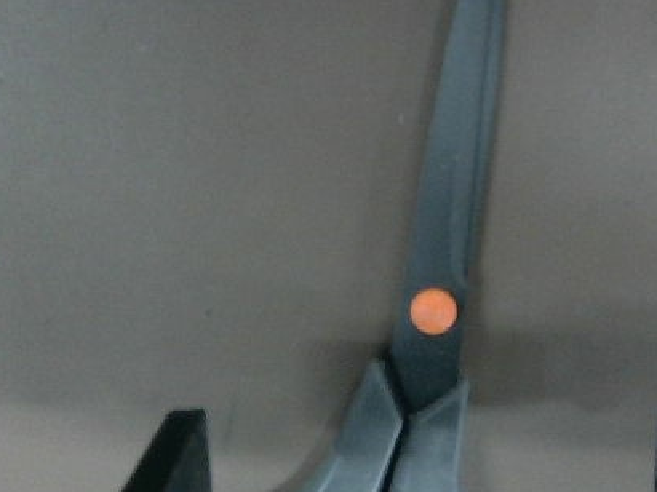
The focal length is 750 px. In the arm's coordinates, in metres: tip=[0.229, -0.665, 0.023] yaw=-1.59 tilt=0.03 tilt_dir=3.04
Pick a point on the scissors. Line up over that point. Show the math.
Scissors: pixel (432, 385)
Spot straight below the gripper: (432, 411)
Error right in the picture ≈ 0.000 m
Error up in the picture ≈ 0.005 m
Picture right, in the arm's axes = (cos(yaw), sin(yaw)) = (cos(-1.59), sin(-1.59)) = (-0.019, -1.000)
Picture up, in the arm's axes = (-sin(yaw), cos(yaw)) = (1.000, -0.019)
Move = error right × picture right + error up × picture up = 0.000 × (-0.019, -1.000) + 0.005 × (1.000, -0.019) = (0.005, 0.000) m
Target = tip + move = (0.229, -0.665) + (0.005, 0.000) = (0.234, -0.665) m
Length of the move = √(0.005² + 0.000²) = 0.005 m
Already lined up (within 0.02 m)? 0.005 < 0.02, so yes
